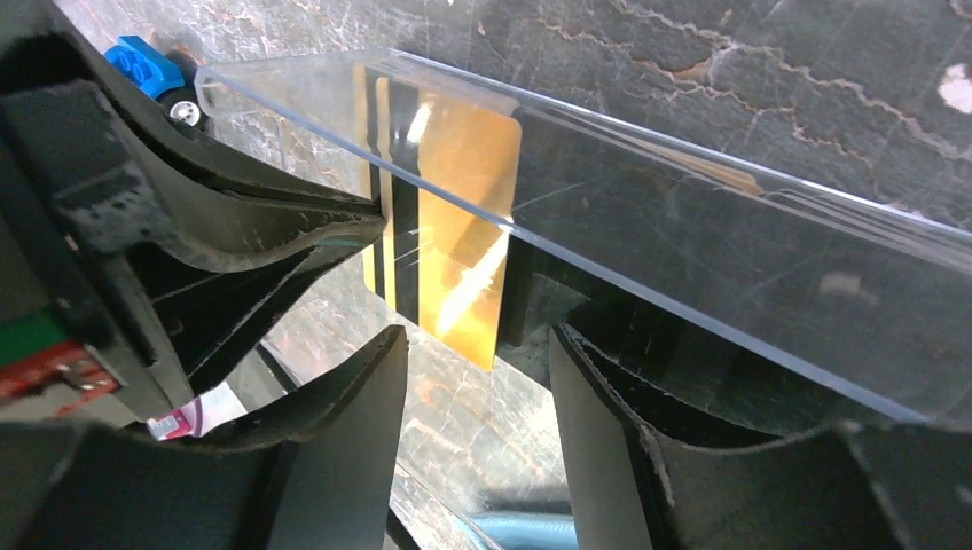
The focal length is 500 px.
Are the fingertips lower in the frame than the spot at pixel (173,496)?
no
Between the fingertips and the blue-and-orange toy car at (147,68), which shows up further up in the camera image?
the blue-and-orange toy car at (147,68)
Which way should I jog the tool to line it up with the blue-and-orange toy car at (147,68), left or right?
left
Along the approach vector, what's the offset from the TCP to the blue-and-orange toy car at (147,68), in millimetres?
162
